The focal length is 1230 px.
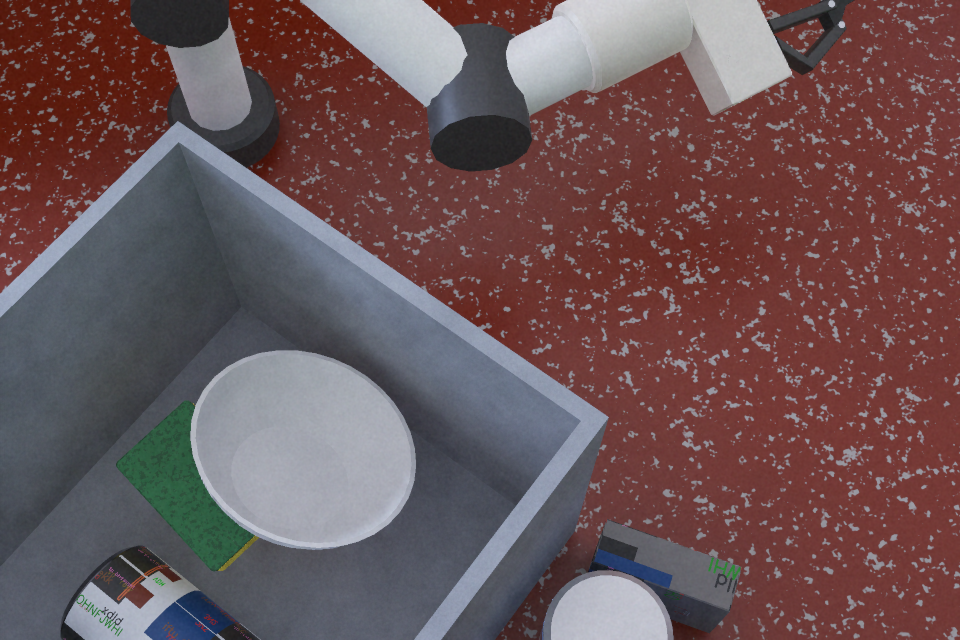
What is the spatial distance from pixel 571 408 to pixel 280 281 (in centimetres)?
24.0

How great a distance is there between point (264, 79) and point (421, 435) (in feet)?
1.011

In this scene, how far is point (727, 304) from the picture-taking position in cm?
90.8

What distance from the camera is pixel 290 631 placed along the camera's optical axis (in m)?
0.801

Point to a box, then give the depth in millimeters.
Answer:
(670, 574), 753 millimeters

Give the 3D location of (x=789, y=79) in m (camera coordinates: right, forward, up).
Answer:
(0.249, 0.993, 0.194)

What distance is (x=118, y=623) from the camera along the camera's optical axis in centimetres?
73.0

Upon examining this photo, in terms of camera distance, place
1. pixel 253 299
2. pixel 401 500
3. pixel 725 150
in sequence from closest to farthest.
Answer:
pixel 401 500 → pixel 253 299 → pixel 725 150

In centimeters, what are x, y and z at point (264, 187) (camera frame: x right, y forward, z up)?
(-12.1, 69.1, 7.4)

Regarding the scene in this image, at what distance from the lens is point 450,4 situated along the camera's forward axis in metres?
1.022

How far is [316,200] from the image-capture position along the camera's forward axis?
94.1 cm

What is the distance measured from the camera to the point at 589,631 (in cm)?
69.8

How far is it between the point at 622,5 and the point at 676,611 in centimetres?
38.2

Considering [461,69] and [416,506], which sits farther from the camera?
[416,506]

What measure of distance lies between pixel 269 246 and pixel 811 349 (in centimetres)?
40.1

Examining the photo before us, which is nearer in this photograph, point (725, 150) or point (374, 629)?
point (374, 629)

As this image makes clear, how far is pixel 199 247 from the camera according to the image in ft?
2.608

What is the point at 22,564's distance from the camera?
81.8cm
